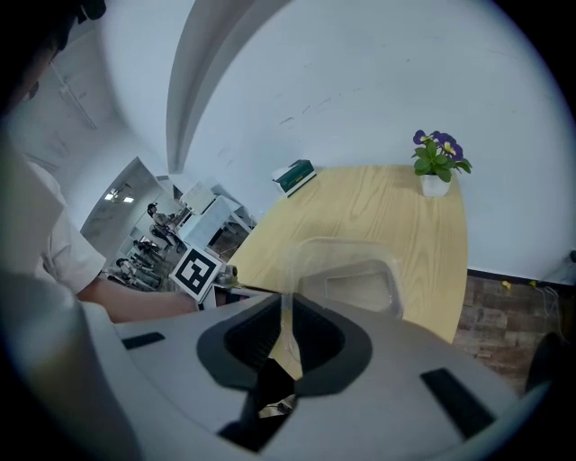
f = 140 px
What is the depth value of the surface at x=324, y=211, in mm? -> 388
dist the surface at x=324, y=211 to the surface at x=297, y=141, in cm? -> 35.1
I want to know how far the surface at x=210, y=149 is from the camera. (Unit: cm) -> 89.8
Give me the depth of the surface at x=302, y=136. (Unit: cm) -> 48.6
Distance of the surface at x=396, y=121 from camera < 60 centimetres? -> yes
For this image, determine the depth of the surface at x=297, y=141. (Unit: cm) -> 52.1
